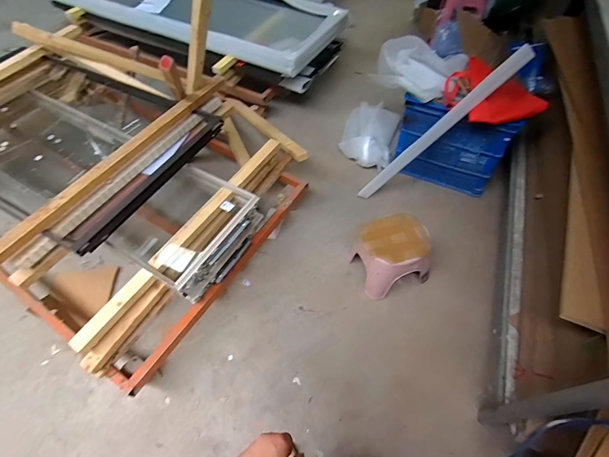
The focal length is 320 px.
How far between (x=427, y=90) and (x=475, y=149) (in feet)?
1.334

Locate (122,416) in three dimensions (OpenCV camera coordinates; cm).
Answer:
(-73.7, 76.2, 131.0)

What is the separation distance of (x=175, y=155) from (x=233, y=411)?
110.1 centimetres

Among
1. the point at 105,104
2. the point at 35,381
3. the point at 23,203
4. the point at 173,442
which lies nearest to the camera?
the point at 173,442

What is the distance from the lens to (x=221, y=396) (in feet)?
4.372

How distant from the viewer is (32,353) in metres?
1.450

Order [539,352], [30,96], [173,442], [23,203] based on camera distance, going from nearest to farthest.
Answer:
[539,352]
[173,442]
[23,203]
[30,96]

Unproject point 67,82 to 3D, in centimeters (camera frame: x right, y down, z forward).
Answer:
(-141.0, -86.5, 192.1)

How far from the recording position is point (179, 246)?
50.53 inches

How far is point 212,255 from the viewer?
1213mm

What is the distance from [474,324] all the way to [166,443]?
140.1 centimetres

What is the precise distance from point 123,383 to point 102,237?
53.5cm

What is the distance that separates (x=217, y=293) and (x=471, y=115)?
1.391 metres

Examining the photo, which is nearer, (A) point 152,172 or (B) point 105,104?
(A) point 152,172

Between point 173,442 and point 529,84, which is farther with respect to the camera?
point 529,84

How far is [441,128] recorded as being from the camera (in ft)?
5.094

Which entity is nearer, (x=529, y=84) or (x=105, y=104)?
(x=529, y=84)

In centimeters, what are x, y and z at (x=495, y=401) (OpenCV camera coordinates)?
(68.0, 61.4, 115.0)

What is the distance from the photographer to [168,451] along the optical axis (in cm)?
124.2

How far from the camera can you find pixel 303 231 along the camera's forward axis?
172.3 centimetres

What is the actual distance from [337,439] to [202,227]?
3.227 ft

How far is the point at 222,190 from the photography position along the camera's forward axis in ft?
4.717

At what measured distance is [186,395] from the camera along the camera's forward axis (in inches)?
52.63
